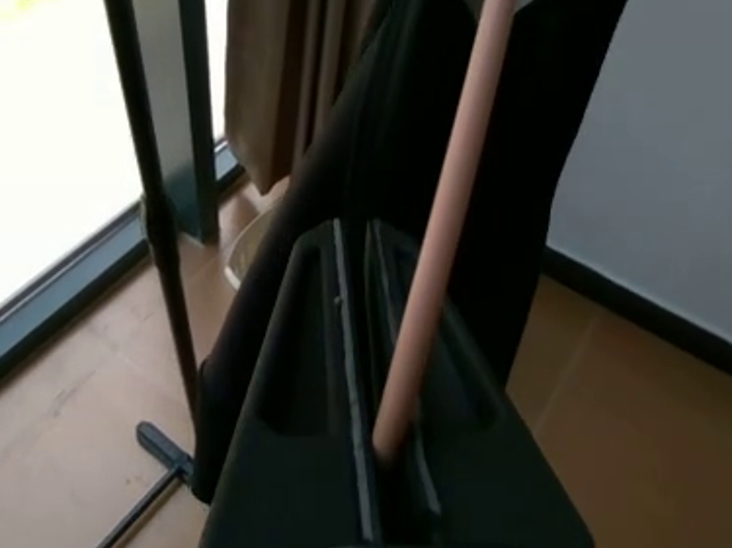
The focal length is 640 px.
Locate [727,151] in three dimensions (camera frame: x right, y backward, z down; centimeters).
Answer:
(67.4, -125.2, -23.2)

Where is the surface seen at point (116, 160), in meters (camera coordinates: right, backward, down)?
(-0.638, -1.572, -0.290)

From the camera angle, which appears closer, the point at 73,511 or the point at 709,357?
the point at 73,511

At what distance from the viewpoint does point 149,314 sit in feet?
4.814

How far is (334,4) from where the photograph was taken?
1.230 m

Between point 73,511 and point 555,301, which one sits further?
point 555,301

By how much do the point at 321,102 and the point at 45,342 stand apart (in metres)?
0.819

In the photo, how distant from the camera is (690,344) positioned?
157.6 centimetres

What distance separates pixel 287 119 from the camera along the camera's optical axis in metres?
1.486

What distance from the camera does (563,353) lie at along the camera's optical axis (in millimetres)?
1547

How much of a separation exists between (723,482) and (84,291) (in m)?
1.459

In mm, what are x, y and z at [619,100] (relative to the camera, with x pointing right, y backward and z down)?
(498, -1303, -345)

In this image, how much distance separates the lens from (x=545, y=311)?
63.58 inches

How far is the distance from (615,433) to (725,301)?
0.381 metres

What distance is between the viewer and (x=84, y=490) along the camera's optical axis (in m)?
1.199

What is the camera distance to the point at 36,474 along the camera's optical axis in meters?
1.203

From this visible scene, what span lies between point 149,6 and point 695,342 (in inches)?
55.25

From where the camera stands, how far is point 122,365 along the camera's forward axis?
1.378 metres

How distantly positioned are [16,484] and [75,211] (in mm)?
671

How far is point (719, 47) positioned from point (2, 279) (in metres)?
1.514
